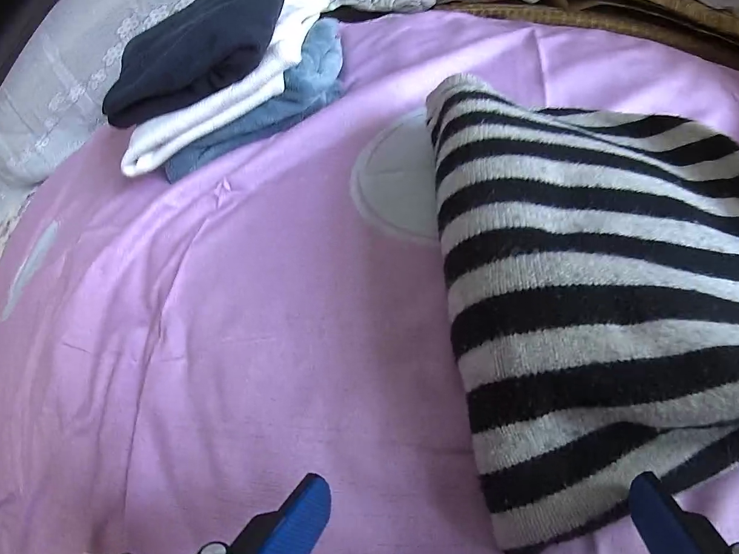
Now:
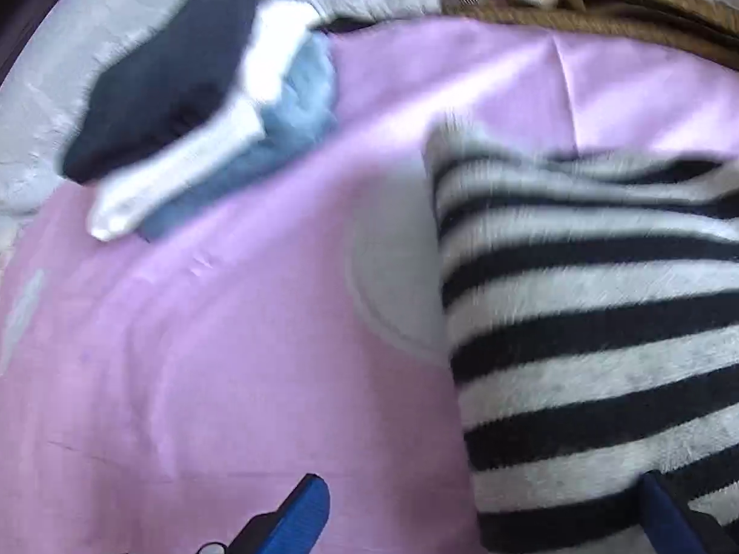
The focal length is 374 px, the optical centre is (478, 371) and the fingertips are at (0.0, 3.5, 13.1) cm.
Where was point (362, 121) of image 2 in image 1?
[368, 86]
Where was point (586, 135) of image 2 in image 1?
[556, 99]
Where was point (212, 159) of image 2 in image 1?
[239, 108]
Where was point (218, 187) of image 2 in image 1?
[241, 135]
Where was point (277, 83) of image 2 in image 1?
[300, 51]
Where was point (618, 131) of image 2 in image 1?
[584, 97]
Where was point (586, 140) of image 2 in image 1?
[556, 102]
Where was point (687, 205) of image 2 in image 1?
[647, 152]
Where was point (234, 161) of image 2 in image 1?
[257, 112]
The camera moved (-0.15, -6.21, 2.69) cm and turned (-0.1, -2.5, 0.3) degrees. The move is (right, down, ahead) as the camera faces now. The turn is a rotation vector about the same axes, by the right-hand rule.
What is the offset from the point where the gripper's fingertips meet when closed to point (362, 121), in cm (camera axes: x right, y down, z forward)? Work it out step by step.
Same point in image 1: (368, 86)
Lens distortion: too large to triangulate
Depth: about 21.3 cm
Right of the camera: about -8.2 cm
Down from the camera: about -17.8 cm
From the fingertips = (right, down, depth) - fingertips = (-8.2, -17.8, 21.3) - (0.0, 3.5, 13.1) = (-8.2, -21.3, 8.2) cm
Between the fingers? no
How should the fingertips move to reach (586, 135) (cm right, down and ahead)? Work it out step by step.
Same point in image 1: (556, 99)
Lens distortion: too large to triangulate
Depth: about 21.6 cm
Right of the camera: about 7.6 cm
Down from the camera: about -16.5 cm
From the fingertips = (right, down, depth) - fingertips = (7.6, -16.5, 21.6) - (0.0, 3.5, 13.1) = (7.6, -20.0, 8.5) cm
Between the fingers? no
